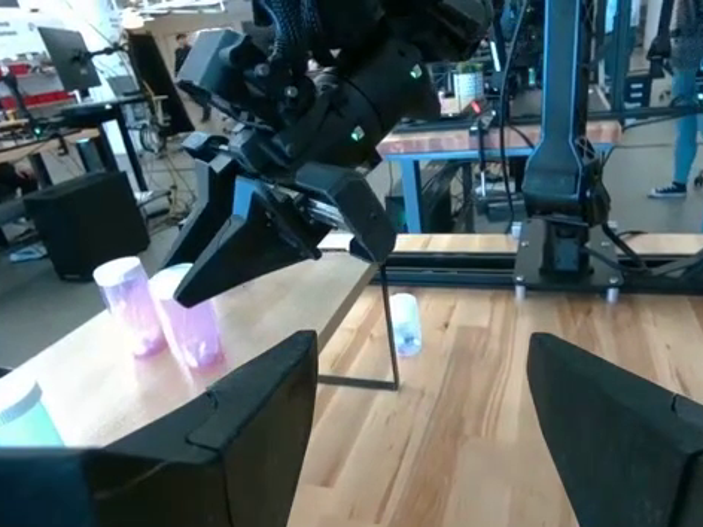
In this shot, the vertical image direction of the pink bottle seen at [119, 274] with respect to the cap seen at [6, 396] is up.
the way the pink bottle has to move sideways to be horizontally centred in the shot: right.
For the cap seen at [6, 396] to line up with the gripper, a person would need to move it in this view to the right.
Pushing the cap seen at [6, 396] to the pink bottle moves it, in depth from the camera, farther
